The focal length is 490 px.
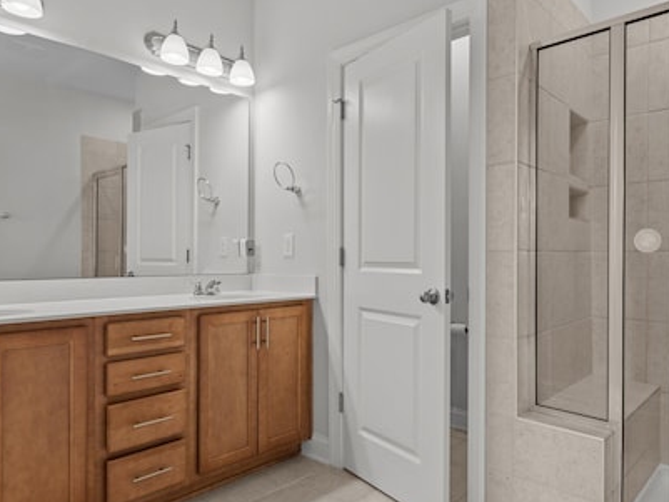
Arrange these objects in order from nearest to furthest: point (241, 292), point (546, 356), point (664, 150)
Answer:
point (664, 150) < point (546, 356) < point (241, 292)

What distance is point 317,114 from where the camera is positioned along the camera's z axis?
102 inches

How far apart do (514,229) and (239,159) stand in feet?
5.64

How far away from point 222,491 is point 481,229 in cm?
164

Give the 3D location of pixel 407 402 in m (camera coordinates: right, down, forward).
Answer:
(0.32, 0.66, 2.07)

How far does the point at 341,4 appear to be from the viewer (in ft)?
8.16

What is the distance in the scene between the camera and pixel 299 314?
2536mm

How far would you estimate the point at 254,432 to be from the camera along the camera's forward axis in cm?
231

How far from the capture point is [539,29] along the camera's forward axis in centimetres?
196

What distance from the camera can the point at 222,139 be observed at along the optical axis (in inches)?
112

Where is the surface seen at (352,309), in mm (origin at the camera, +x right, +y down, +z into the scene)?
(94, 288, 2370)

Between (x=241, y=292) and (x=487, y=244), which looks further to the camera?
(x=241, y=292)

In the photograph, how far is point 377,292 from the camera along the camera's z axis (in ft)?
7.25

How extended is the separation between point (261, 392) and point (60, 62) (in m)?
1.77

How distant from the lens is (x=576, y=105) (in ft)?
6.06

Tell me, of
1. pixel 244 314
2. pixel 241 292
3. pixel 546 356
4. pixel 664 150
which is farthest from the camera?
pixel 241 292

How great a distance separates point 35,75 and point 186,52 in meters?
0.71

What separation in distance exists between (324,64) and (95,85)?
1111mm

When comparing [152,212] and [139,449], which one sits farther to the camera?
[152,212]

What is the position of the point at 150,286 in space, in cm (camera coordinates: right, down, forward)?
(-94, 18, 254)

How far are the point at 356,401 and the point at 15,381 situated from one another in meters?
1.39

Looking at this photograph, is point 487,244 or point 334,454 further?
point 334,454

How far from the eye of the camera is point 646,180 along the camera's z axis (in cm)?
166
